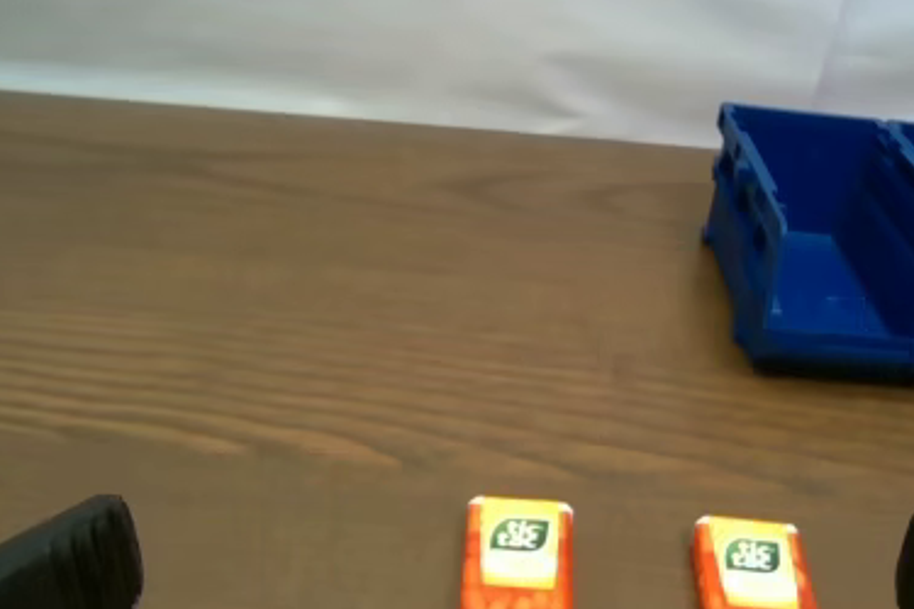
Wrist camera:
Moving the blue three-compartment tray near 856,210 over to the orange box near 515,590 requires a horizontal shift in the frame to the left.
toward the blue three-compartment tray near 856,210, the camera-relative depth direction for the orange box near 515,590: farther
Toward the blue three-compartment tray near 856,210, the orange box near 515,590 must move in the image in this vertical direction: up.
